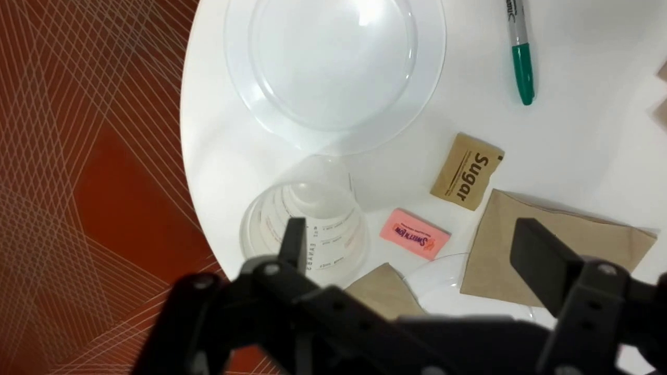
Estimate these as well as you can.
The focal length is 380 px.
[request] Reading the image from its top edge downward, does the pink sweetener packet near (406, 230) come before the brown sugar packet near (473, 159)?
[reply] no
[request] To keep the brown sugar packet near (473, 159) in the shot while discarding one half, right or left, which half goes?
[reply] left
[request] Ranking the objects by how close they appear to the image's bottom edge, closest first, does the pink sweetener packet near (406, 230) rank above the brown sugar packet near (473, 159)?
[reply] yes
